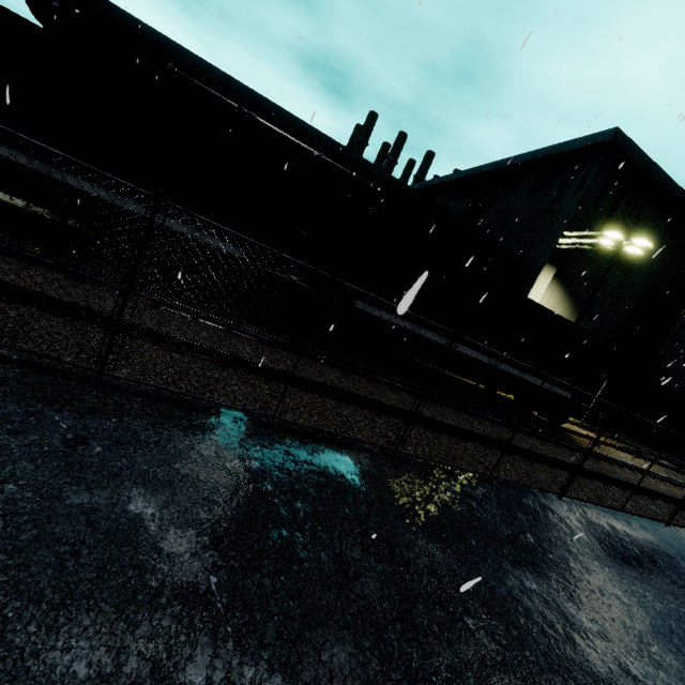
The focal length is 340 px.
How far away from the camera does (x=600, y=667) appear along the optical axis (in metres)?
3.58

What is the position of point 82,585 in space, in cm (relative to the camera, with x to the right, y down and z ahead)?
(-158, 148, 208)

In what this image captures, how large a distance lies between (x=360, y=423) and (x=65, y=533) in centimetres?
417

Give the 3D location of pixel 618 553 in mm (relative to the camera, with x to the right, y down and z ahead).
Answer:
(5117, 3925, 6359)

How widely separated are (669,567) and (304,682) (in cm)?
783

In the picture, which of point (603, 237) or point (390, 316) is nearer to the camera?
point (390, 316)

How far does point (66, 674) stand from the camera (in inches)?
70.3

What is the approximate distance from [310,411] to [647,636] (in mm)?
5292

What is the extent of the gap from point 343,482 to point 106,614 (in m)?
2.56

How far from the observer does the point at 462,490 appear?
5.61m

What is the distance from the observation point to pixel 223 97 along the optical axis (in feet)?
69.8

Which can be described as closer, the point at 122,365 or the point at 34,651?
the point at 34,651

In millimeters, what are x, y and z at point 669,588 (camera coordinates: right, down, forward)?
(5724, 4300, 5996)

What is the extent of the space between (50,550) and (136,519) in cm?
50

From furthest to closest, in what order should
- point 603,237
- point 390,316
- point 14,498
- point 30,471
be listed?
point 603,237 > point 390,316 > point 30,471 > point 14,498

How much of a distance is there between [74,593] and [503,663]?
3.54 metres

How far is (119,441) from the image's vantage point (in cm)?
321

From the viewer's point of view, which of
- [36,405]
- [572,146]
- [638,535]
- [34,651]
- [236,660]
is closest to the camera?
[34,651]

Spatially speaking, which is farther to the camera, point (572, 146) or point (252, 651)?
point (572, 146)

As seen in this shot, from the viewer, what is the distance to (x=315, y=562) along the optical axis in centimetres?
310

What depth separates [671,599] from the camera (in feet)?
18.5

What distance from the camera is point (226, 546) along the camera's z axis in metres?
2.67

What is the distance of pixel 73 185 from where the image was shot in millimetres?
7504
